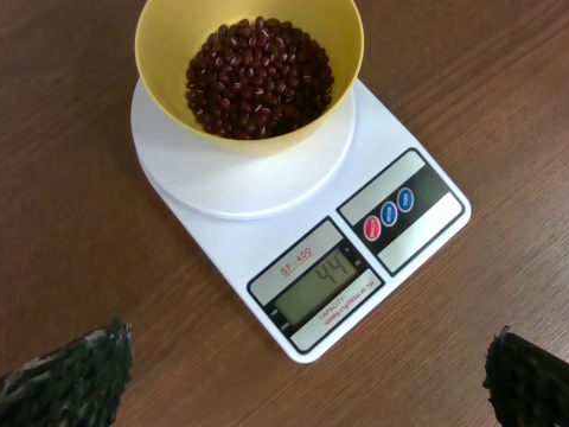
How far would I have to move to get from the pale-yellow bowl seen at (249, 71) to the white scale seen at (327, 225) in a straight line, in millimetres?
105mm
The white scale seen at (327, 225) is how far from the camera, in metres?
0.241m
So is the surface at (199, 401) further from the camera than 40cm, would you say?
No
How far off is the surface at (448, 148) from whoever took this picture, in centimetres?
26.9cm
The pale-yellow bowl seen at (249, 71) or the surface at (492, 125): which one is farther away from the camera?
The surface at (492, 125)
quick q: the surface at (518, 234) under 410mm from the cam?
Yes
